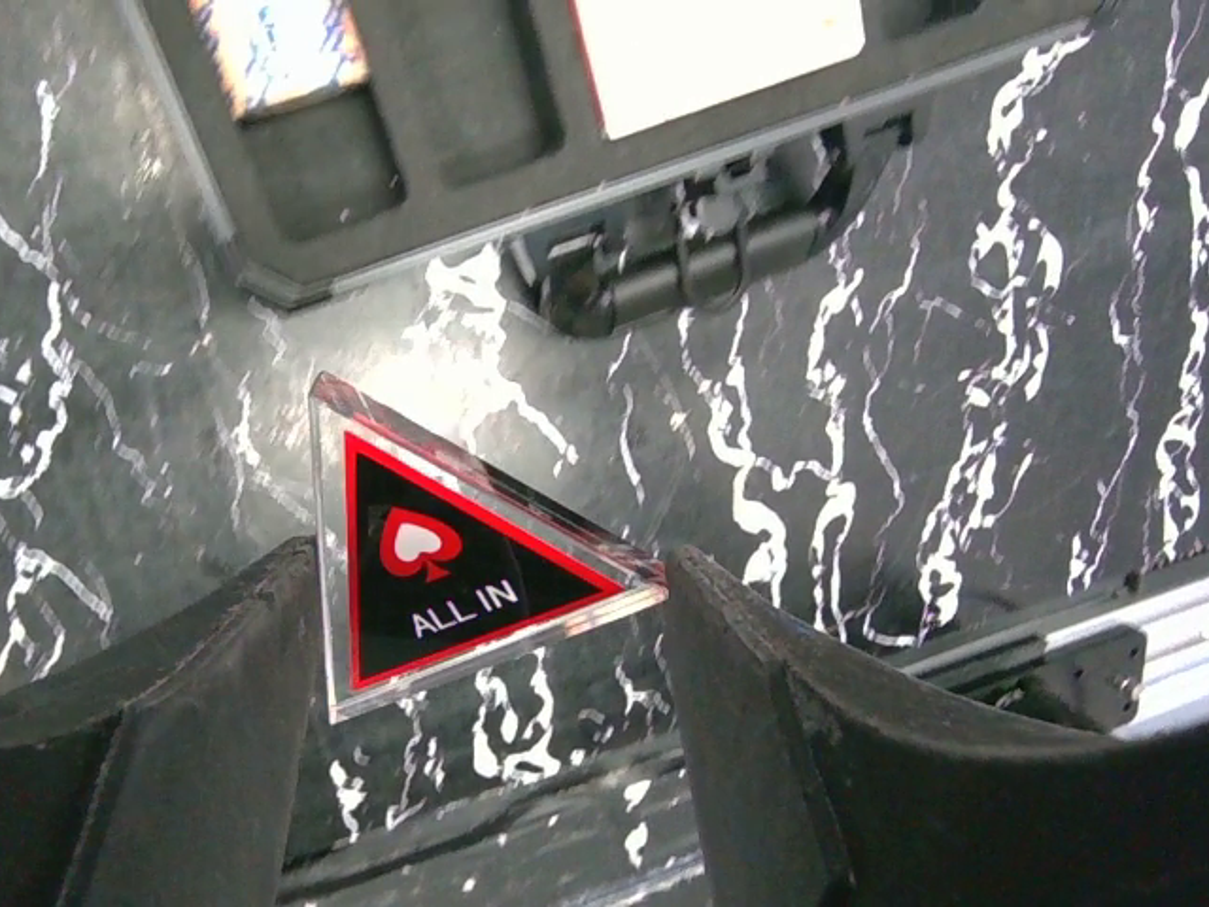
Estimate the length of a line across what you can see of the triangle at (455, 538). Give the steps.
Physical size ≈ 4.9 cm
Opposite edges: (320, 548), (601, 529)
Size in pixels = √((601 - 320)² + (548 - 529)²) = 282 px
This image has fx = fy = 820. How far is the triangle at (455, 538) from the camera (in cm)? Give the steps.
Depth = focal length · physical size / size in pixels = 820 · 4.9 / 282 = 14.2 cm
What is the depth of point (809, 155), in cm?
33.2
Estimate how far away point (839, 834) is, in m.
0.071
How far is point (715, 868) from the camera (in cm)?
11.4
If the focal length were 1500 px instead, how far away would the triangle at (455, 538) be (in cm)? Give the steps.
Depth = focal length · physical size / size in pixels = 1500 · 4.9 / 282 = 26.1 cm
